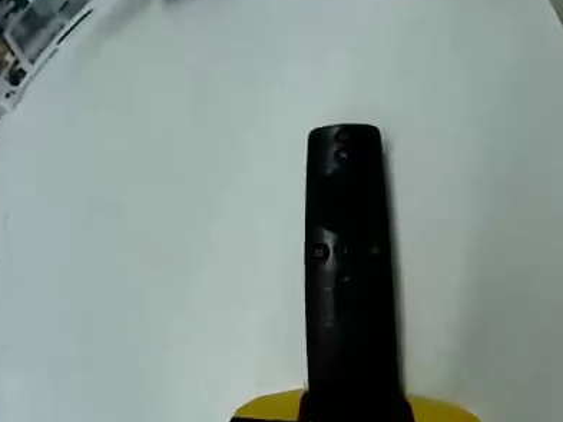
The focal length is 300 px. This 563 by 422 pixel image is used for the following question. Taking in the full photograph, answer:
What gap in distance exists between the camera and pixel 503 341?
0.324ft

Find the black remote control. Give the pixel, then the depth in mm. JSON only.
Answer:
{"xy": [350, 282], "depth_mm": 108}

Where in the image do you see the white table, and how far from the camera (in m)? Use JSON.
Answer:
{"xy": [145, 232], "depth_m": 0.175}

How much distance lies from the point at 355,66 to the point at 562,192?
0.493 feet

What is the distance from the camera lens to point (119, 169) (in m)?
0.21

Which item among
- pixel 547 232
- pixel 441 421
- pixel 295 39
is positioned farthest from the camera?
pixel 295 39

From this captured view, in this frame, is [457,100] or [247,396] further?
[457,100]

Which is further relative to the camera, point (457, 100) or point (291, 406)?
point (457, 100)

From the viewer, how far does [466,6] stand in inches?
7.41

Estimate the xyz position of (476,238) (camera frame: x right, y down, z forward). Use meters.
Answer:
(0.090, 0.012, 0.120)

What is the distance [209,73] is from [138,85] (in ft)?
0.28

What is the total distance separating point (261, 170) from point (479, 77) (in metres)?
0.15

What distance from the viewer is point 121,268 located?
172mm

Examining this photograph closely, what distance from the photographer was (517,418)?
0.266ft

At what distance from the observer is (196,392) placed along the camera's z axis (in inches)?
5.15

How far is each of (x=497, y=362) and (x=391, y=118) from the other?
5.51 inches

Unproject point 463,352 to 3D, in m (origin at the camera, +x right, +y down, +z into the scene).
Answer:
(0.077, 0.062, 0.103)

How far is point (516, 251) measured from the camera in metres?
0.11

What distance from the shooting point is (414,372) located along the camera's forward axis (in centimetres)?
10.7
